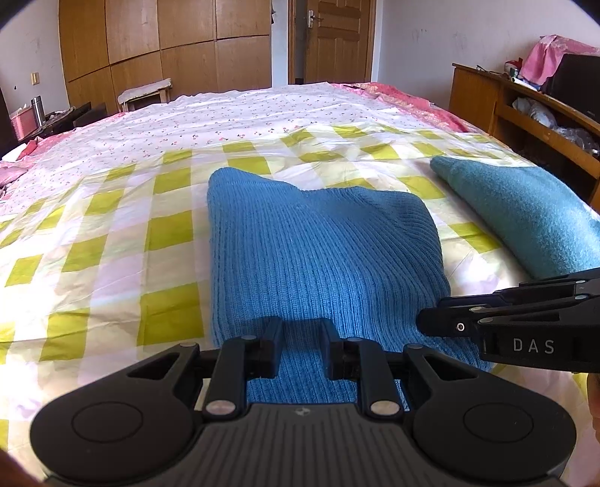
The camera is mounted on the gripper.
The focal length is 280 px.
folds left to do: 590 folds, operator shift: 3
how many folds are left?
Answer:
590 folds
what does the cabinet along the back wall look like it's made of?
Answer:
It looks like it's made of wood or wood-look panels.
How far back from the lens is the spot at (170, 48)? I need it in cm.
Answer:
144.5 cm
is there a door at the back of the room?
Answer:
Yes, a brown one.
How much greater is the camera distance to the floral sheet at (224, 112) than to the spot at (513, 315)? I need it in cm.
Answer:
59.1 cm
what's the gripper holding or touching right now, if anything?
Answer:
It seems to be touching the near edge of the blue ribbed knit cloth, though it's unclear whether it's gripping it.
Quick sanity check: the bed at (112, 209) more than 16 cm out from the camera? Yes or no?
Answer:
Yes
